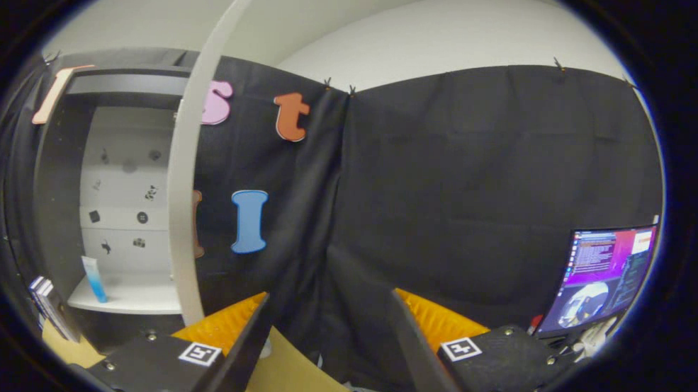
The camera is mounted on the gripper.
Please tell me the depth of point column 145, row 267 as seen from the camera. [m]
0.503 meters
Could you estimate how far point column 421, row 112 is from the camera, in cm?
90.6 centimeters
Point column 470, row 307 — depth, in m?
0.688 meters
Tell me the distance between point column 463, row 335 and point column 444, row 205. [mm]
803 millimeters
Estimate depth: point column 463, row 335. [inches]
3.1 inches
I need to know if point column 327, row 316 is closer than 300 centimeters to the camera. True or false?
true
